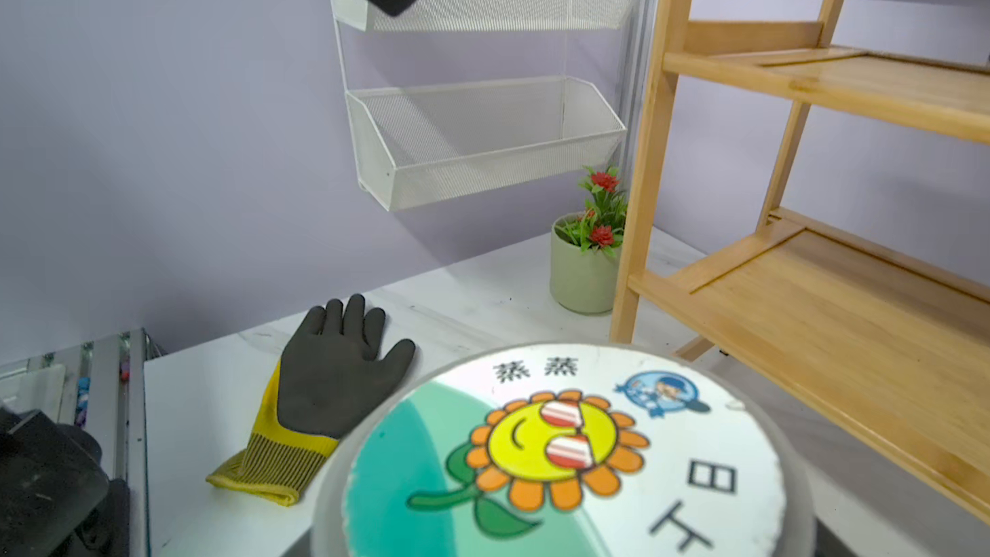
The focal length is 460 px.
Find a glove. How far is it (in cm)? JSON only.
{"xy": [330, 384], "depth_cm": 44.3}
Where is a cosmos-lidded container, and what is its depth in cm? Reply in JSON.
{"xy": [564, 511], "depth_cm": 6.5}
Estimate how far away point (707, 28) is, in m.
0.28
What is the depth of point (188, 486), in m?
0.37
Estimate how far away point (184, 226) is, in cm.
49.7
